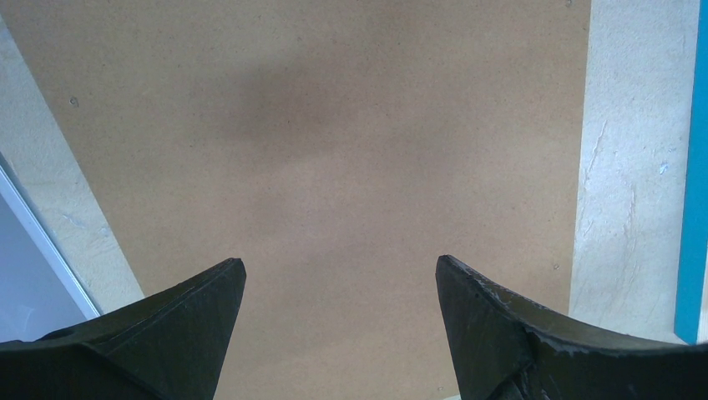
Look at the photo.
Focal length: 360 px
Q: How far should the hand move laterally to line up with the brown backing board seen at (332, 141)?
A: 8mm to the left
